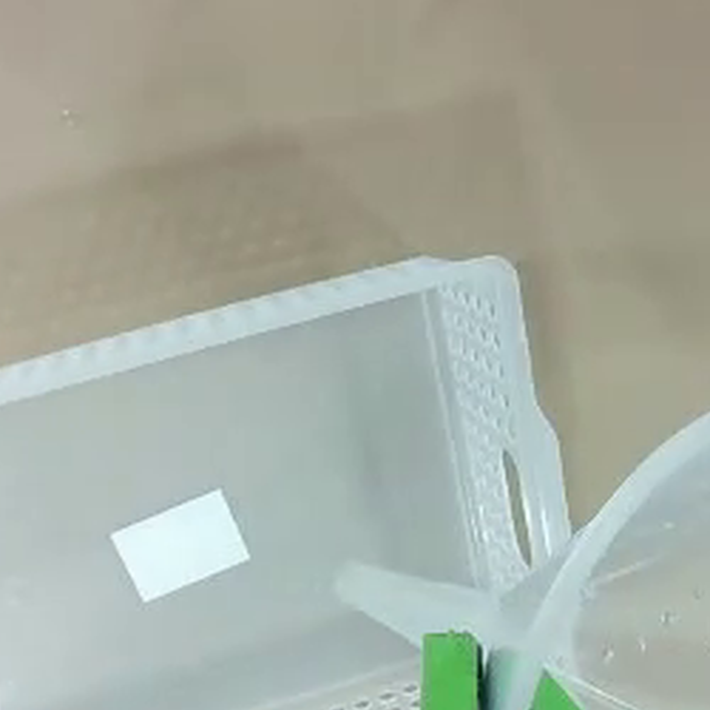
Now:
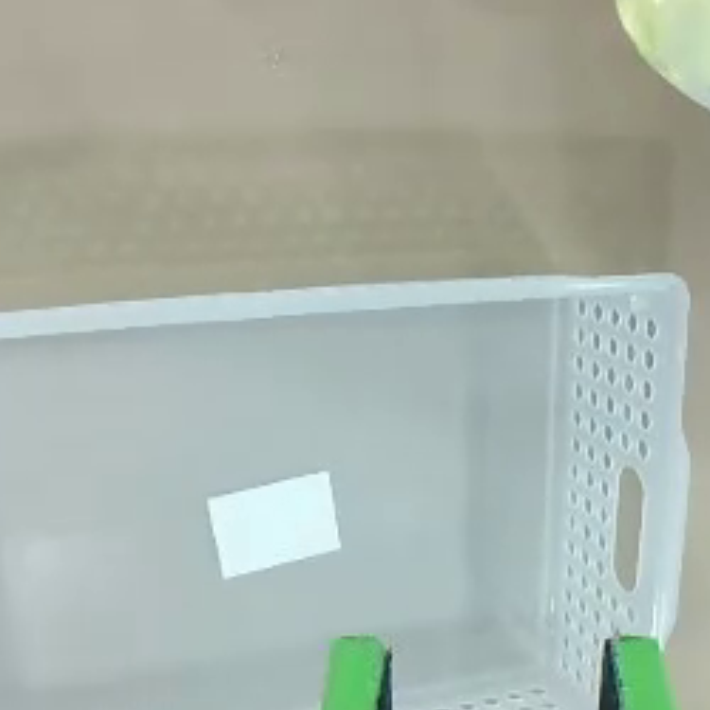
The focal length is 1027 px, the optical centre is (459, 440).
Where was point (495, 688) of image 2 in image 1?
hidden
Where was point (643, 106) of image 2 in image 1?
[477, 64]
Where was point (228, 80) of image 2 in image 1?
[37, 145]
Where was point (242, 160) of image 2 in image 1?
[68, 216]
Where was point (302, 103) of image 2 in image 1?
[113, 148]
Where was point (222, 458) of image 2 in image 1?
[116, 494]
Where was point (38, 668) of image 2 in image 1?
out of view
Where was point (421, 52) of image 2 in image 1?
[222, 68]
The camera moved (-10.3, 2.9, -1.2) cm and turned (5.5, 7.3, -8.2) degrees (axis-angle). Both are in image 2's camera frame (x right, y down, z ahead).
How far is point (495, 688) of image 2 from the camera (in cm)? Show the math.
Same point in image 1: hidden, so can't triangulate
Depth by eye ≈ 47.0 cm
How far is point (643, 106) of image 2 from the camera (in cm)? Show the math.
Same point in image 1: (477, 64)
Lens distortion: too large to triangulate
Depth by eye ≈ 42.0 cm
